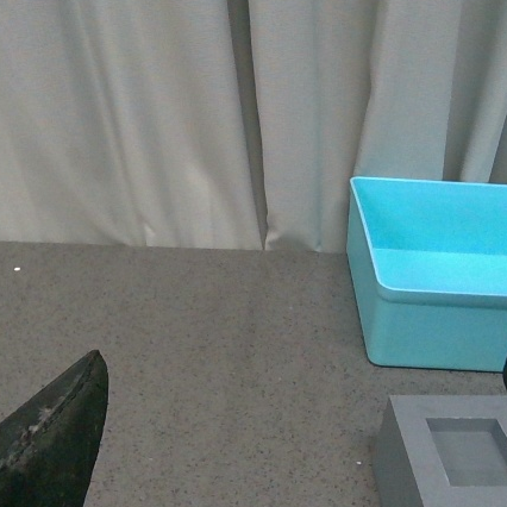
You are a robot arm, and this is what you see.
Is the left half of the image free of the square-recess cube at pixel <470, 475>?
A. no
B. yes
B. yes
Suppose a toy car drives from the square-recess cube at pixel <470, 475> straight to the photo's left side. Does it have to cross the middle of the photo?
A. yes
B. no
A. yes
